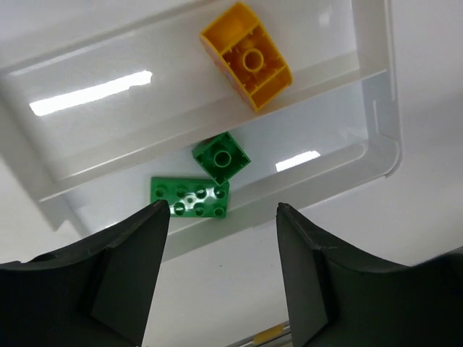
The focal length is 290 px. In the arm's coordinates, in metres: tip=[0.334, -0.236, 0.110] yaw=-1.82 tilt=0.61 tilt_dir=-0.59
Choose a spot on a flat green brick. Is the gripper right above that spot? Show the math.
Flat green brick: at (190, 198)
Going straight down, the gripper lands at: (203, 170)
Offset right in the picture: about -0.009 m
Offset up in the picture: about -0.028 m
Picture right, in the arm's axes = (cos(yaw), sin(yaw)) = (cos(-1.82), sin(-1.82)) = (-0.247, -0.969)
Picture up, in the arm's axes = (-sin(yaw), cos(yaw)) = (0.969, -0.247)
Move = offset right * picture right + offset up * picture up = -0.009 * (-0.247, -0.969) + (-0.028) * (0.969, -0.247) = (-0.025, 0.016) m
Target = tip + move = (0.334, -0.236) + (-0.025, 0.016) = (0.309, -0.220) m
Distance to move = sqrt((-0.025)^2 + 0.016^2) = 0.030 m
Lined up (within 0.02 m)? 0.030 >= 0.02, so no
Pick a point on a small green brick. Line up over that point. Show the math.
Small green brick: at (221, 156)
Going straight down, the gripper lands at: (203, 170)
Offset right in the picture: about 0.015 m
Offset up in the picture: about 0.009 m
Picture right, in the arm's axes = (cos(yaw), sin(yaw)) = (cos(-1.82), sin(-1.82)) = (-0.247, -0.969)
Picture up, in the arm's axes = (-sin(yaw), cos(yaw)) = (0.969, -0.247)
Move = offset right * picture right + offset up * picture up = 0.015 * (-0.247, -0.969) + 0.009 * (0.969, -0.247) = (0.005, -0.017) m
Target = tip + move = (0.334, -0.236) + (0.005, -0.017) = (0.339, -0.253) m
Distance to move = sqrt(0.005^2 + (-0.017)^2) = 0.018 m
Already lined up (within 0.02 m)? 0.018 < 0.02, so yes
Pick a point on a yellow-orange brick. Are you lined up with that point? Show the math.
Yellow-orange brick: at (246, 54)
Going straight down, the gripper lands at: (203, 170)
Offset right in the picture: about 0.025 m
Offset up in the picture: about 0.080 m
Picture right, in the arm's axes = (cos(yaw), sin(yaw)) = (cos(-1.82), sin(-1.82)) = (-0.247, -0.969)
Picture up, in the arm's axes = (-sin(yaw), cos(yaw)) = (0.969, -0.247)
Move = offset right * picture right + offset up * picture up = 0.025 * (-0.247, -0.969) + 0.080 * (0.969, -0.247) = (0.071, -0.044) m
Target = tip + move = (0.334, -0.236) + (0.071, -0.044) = (0.405, -0.280) m
Distance to move = sqrt(0.071^2 + (-0.044)^2) = 0.084 m
Lined up (within 0.02 m)? 0.084 >= 0.02, so no
